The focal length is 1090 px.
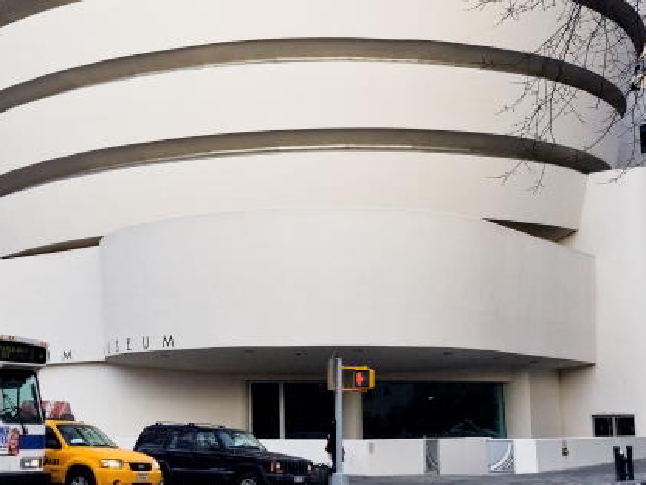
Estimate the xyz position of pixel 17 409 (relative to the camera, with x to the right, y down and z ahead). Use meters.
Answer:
(-5.69, 3.13, 20.02)

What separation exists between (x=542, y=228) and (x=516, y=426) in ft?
26.6

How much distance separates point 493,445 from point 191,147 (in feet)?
48.9

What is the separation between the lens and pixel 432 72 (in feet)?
129

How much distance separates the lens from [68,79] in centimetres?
4139

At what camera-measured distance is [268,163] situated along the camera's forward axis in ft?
128

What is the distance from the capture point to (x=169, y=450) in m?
25.4

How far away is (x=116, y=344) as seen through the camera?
127 ft

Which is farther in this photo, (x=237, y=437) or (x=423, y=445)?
(x=423, y=445)

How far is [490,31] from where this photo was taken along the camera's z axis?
1570 inches

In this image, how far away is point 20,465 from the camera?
1978 centimetres

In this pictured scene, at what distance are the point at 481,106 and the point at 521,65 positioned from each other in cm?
248

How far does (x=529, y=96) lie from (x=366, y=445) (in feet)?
46.8

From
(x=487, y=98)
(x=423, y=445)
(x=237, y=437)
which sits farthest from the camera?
(x=487, y=98)

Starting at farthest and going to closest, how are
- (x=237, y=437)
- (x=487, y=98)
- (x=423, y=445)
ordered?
(x=487, y=98), (x=423, y=445), (x=237, y=437)

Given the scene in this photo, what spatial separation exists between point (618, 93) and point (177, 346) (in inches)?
838

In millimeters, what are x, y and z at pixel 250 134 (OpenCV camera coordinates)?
(-2615, -3901, 39044)

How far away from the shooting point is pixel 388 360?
39.6 meters

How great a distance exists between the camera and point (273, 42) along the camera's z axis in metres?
38.9

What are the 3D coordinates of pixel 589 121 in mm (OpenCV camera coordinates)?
(10626, -4875, 44976)

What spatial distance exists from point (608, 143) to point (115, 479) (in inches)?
1168

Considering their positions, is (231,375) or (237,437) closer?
(237,437)
